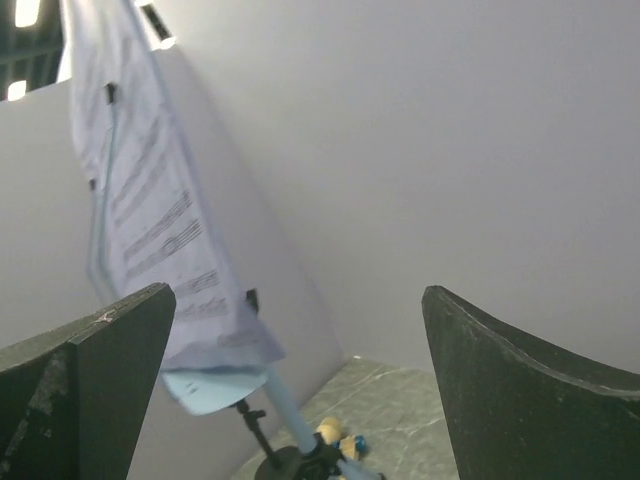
Okay, point (48, 31) versus point (405, 282): which one's closer to the camera? -> Point (405, 282)
How far away from the viewer does point (244, 248) sit? -> ~1.044 metres
i need the depth for point (293, 84) -> ~0.830 metres
What distance is point (546, 173) from the camera at? -> ~0.565 metres
Which of these is closer to the viewer: point (576, 133) or point (37, 29)? -> Point (576, 133)
